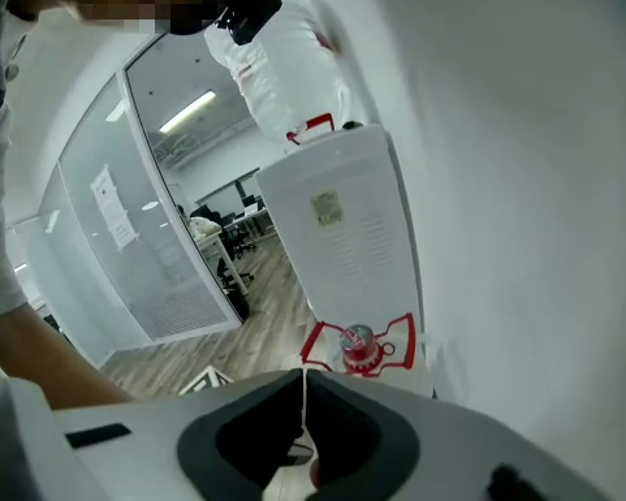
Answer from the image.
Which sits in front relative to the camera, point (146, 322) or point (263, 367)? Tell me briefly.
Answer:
Should be point (263, 367).
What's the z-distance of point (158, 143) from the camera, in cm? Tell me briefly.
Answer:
Roughly 298 cm from the viewpoint.
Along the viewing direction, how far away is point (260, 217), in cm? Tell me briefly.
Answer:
430 cm or so.
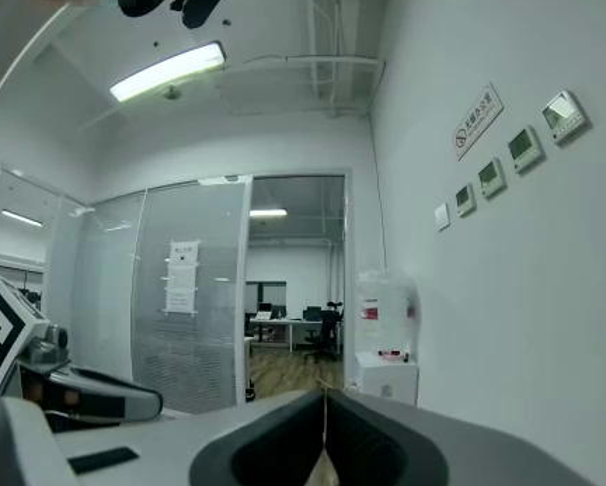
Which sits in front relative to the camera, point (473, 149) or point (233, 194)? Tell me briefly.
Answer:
Should be point (473, 149).
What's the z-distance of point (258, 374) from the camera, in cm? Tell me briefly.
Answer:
Roughly 280 cm from the viewpoint.
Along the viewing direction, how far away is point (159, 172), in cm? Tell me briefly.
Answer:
225 cm or so.
